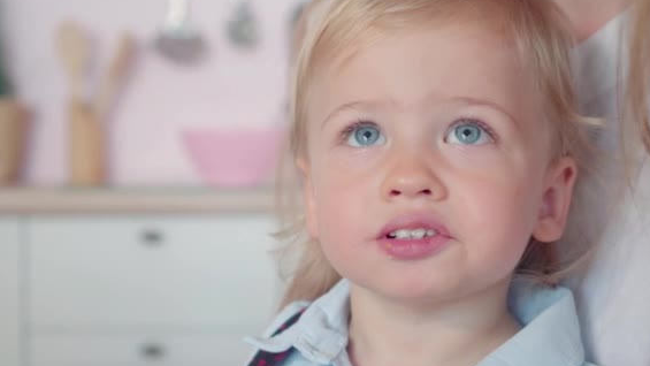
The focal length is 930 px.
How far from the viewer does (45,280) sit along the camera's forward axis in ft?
6.76

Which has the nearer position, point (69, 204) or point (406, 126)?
point (406, 126)

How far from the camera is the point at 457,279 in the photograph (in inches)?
28.6

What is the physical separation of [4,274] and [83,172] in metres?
0.44

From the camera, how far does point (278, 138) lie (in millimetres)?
2454

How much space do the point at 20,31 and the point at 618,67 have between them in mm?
2161

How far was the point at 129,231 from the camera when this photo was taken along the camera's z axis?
6.68 ft

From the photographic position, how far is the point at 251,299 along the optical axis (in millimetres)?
2033

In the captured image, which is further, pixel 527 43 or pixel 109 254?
pixel 109 254

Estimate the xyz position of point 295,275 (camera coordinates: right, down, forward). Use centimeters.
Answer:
(-3, 10, 101)

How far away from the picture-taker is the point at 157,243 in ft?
6.68

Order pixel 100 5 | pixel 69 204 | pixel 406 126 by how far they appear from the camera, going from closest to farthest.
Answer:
pixel 406 126 < pixel 69 204 < pixel 100 5

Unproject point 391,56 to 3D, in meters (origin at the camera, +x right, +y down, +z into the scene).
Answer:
(0.05, -0.10, 0.75)

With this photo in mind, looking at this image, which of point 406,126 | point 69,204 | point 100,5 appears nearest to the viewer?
point 406,126

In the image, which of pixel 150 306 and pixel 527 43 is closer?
pixel 527 43

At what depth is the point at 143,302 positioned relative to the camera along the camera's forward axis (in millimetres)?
2054

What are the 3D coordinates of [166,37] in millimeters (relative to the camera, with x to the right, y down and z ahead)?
(-436, -400, 2556)

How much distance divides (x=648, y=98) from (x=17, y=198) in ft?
5.20

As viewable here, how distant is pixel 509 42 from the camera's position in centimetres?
76

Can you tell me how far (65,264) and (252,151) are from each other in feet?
1.64

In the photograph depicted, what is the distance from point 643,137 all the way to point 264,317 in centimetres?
139

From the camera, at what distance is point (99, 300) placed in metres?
2.06

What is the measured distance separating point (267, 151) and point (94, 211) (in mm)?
496
